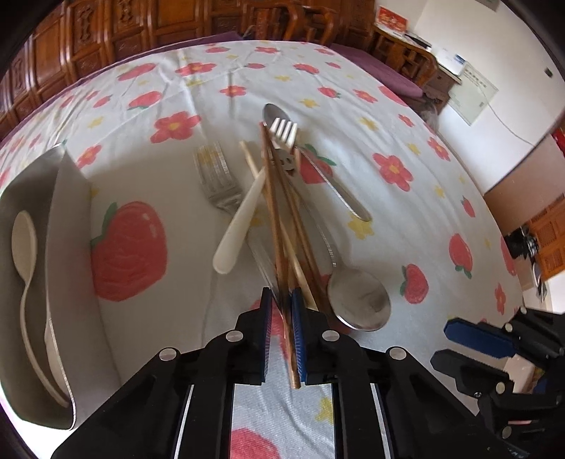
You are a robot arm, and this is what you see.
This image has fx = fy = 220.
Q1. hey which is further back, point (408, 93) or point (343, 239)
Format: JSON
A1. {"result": "point (408, 93)"}

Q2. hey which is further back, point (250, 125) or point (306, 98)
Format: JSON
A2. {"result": "point (306, 98)"}

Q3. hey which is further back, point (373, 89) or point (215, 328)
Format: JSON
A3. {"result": "point (373, 89)"}

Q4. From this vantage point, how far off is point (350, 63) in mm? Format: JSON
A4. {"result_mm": 382}

